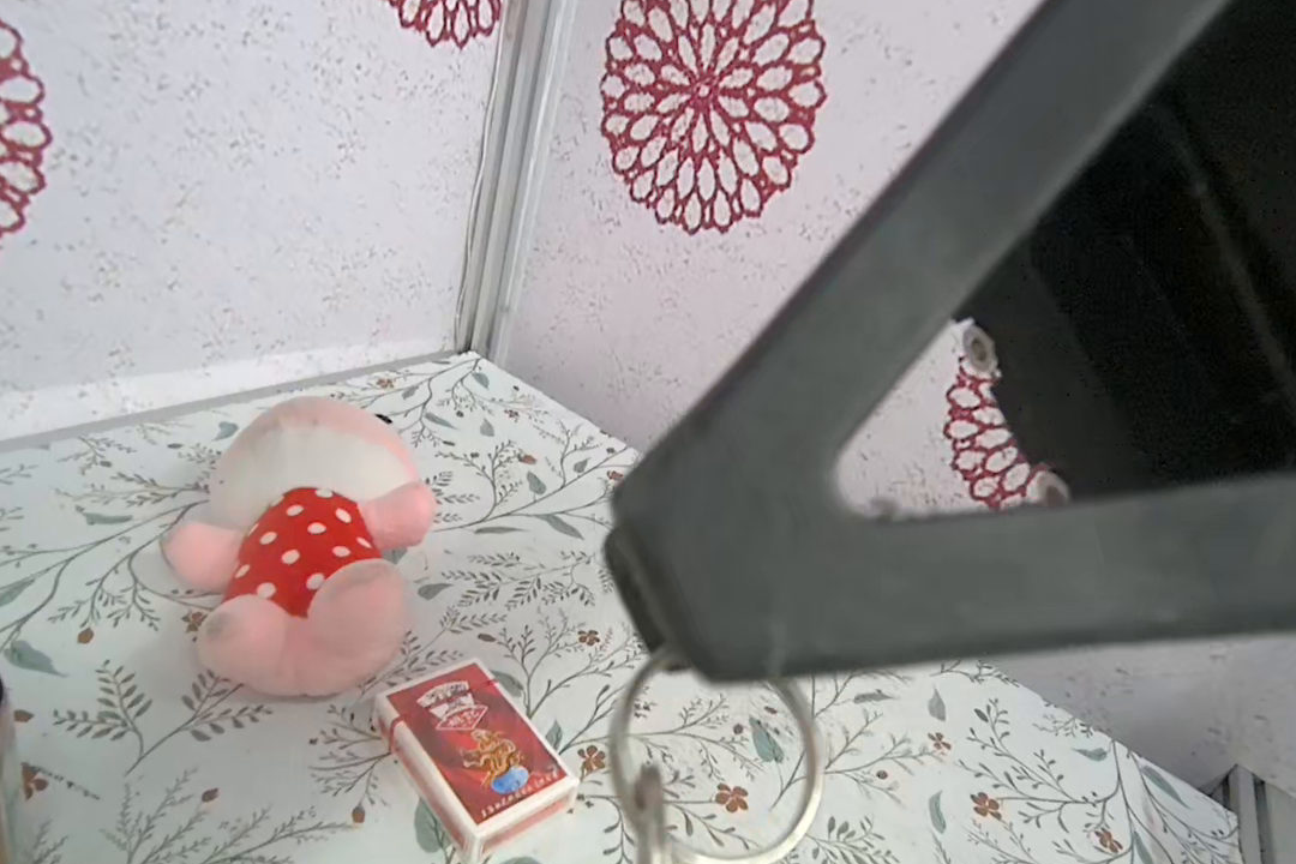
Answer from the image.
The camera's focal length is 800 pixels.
**In a list sorted by increasing x-coordinate, would an object exactly at the image centre come before or after the pink plush toy?**
after

**Drag the pink plush toy horizontally toward the nearest side edge of the frame. Which of its sides is at the back, left or right?**
right

